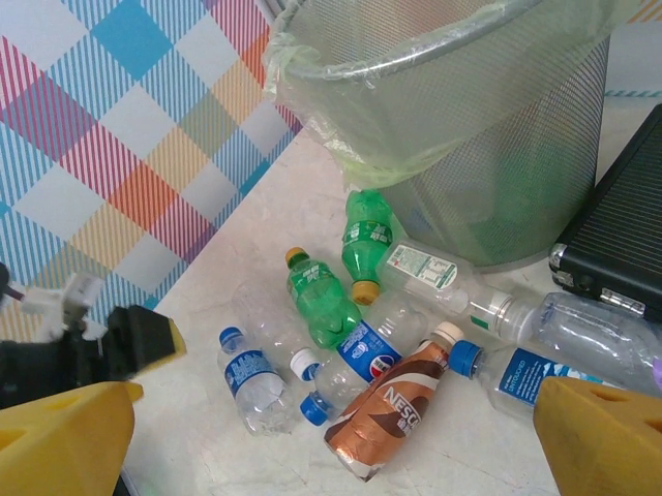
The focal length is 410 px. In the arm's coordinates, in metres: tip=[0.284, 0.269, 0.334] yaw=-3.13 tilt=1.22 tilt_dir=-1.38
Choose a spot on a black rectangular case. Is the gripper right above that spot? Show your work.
Black rectangular case: at (605, 257)
Spot straight below the gripper: below the image
Error right in the image ≈ 0.131 m
Error up in the image ≈ 0.177 m
Image right, in the arm's axes = (cos(yaw), sin(yaw)) = (cos(-3.13), sin(-3.13)) = (-1.000, -0.012)
Image up, in the arm's axes = (-sin(yaw), cos(yaw)) = (0.012, -1.000)
Move = error right × image right + error up × image up = 0.131 × (-1.000, -0.012) + 0.177 × (0.012, -1.000) = (-0.129, -0.179) m
New position = tip + move = (0.284, 0.269) + (-0.129, -0.179) = (0.155, 0.090) m
Length of the move = √((-0.129)² + (-0.179)²) = 0.221 m
Lined up (within 0.02 m)? 0.221 ≥ 0.02, so no
